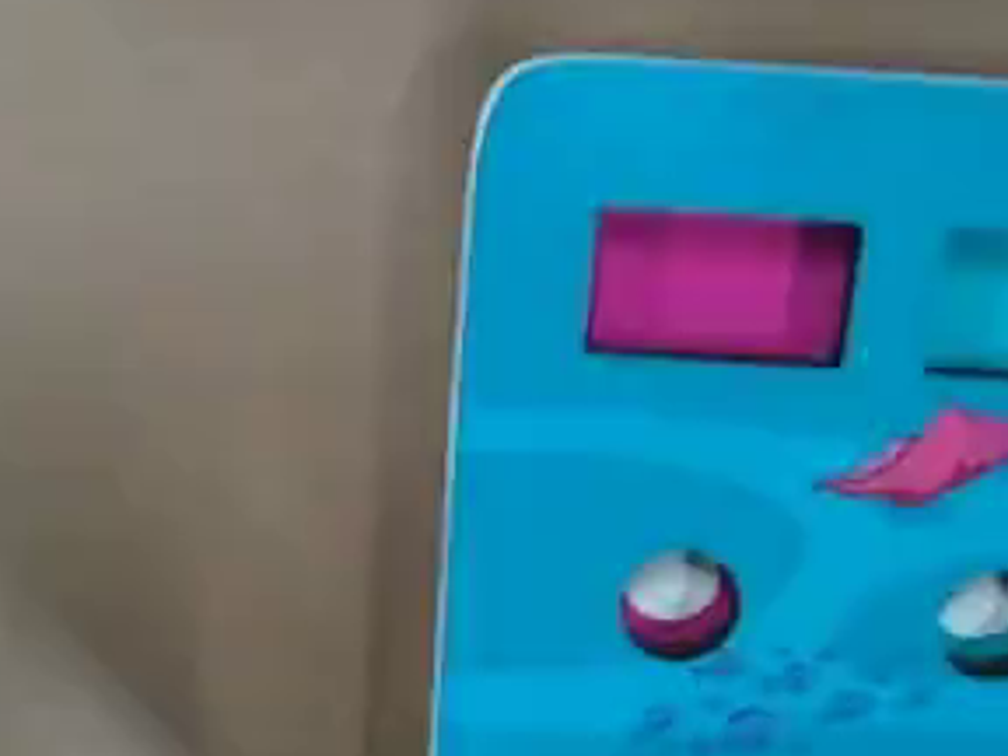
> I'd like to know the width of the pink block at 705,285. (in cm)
1.3
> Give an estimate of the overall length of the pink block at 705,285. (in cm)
2.4
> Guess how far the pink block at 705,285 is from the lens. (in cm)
12.5
